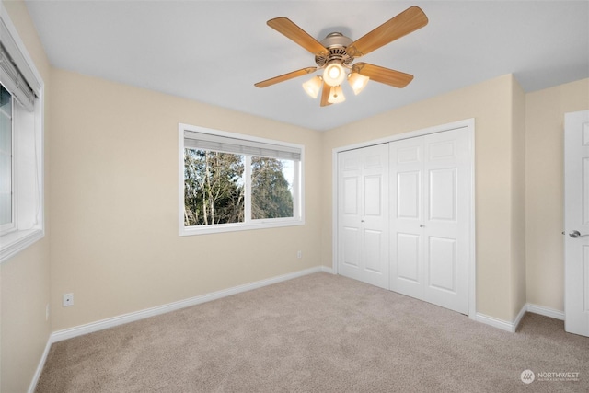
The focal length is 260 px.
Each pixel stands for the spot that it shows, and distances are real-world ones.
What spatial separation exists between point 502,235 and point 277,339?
2295 millimetres

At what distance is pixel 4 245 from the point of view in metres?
1.24

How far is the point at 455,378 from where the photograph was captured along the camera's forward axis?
1.75 metres

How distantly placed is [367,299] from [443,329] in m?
0.87

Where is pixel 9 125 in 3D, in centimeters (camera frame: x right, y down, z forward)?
(-185, -46, 167)

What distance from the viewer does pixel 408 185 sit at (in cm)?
320

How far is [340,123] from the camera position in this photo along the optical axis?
154 inches

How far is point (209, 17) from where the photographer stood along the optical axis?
1630 mm

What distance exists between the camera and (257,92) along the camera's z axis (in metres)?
2.77

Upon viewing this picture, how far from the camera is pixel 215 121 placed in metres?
3.17

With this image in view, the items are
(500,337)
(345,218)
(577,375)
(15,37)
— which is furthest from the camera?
(345,218)

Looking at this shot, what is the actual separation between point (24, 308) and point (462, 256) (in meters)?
3.57

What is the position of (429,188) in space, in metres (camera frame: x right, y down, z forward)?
(1.57, -0.10, 2.99)

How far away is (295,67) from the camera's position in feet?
7.26

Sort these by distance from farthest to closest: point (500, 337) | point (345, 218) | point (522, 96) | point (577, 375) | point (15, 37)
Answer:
point (345, 218) → point (522, 96) → point (500, 337) → point (577, 375) → point (15, 37)

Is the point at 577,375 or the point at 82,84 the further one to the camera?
the point at 82,84

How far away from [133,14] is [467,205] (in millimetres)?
3235

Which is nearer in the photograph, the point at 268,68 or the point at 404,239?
the point at 268,68

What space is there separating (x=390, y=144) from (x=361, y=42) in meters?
2.04

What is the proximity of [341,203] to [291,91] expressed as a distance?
77.4 inches

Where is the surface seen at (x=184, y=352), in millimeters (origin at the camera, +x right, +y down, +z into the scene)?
(-874, 1244, 2047)

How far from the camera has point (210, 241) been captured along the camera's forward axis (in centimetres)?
313

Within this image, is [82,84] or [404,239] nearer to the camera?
[82,84]
